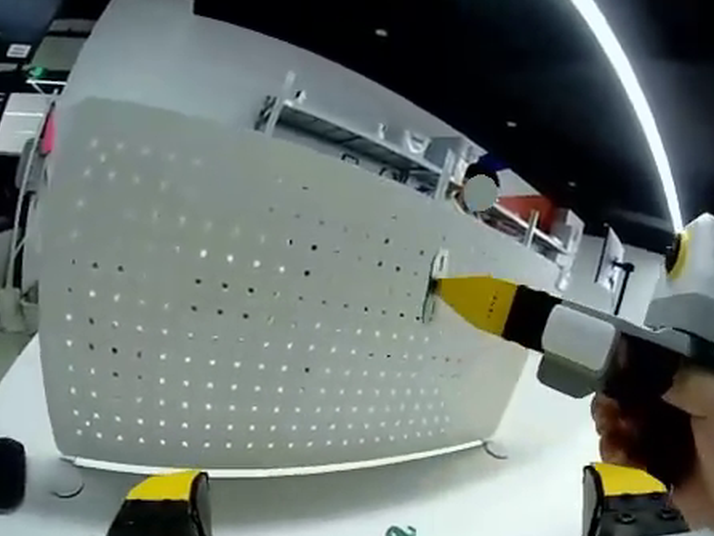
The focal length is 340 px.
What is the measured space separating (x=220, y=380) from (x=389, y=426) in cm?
24.5

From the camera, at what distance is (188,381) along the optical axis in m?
0.294

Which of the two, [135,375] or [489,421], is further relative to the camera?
[489,421]

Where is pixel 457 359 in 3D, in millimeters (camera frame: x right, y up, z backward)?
(143, -130, -460)

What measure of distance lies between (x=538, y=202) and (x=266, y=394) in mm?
4735

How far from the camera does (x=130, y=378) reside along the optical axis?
265 millimetres

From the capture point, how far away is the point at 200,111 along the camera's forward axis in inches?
88.72

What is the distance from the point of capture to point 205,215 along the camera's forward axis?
276 mm

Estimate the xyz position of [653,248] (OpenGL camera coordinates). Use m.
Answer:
(4.691, 0.515, -3.891)

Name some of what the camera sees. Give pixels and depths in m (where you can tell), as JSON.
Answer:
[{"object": "black cylinder", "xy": [0, 474]}, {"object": "white perforated mounting plate", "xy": [232, 304], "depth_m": 0.304}, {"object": "hook", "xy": [441, 266]}]

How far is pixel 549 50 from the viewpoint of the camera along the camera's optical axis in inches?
72.49

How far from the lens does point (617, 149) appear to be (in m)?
2.580

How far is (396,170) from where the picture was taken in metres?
3.297

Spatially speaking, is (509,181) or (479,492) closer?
(479,492)

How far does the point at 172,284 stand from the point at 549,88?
3.096 metres

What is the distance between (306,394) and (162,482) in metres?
0.289

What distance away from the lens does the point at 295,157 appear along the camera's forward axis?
30.1 centimetres

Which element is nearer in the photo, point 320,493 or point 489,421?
point 320,493
